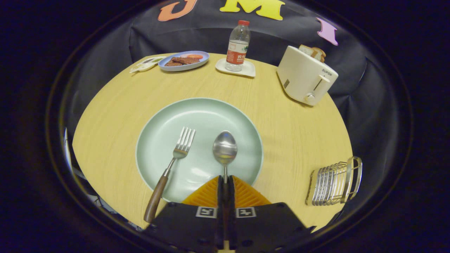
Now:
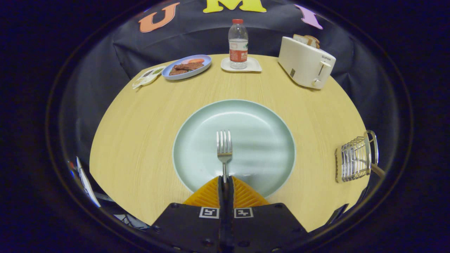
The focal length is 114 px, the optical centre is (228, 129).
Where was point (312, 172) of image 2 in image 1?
[278, 189]
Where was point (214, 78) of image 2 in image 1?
[205, 75]
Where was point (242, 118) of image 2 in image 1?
[215, 119]
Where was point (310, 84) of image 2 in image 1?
[302, 98]
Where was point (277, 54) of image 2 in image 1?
[277, 64]
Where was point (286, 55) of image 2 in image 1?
[285, 65]
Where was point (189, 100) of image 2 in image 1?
[172, 93]
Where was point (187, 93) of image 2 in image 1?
[173, 86]
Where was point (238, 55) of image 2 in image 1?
[234, 56]
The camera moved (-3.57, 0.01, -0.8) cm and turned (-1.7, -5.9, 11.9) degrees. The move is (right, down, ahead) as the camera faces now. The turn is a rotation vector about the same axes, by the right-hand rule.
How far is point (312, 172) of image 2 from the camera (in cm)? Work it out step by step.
Same point in image 1: (278, 189)
Lens distortion: too large to triangulate
Depth by eye ≈ 16.1 cm
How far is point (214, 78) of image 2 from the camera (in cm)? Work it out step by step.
Same point in image 1: (205, 75)
Lens distortion: too large to triangulate
Depth by eye ≈ 31.6 cm
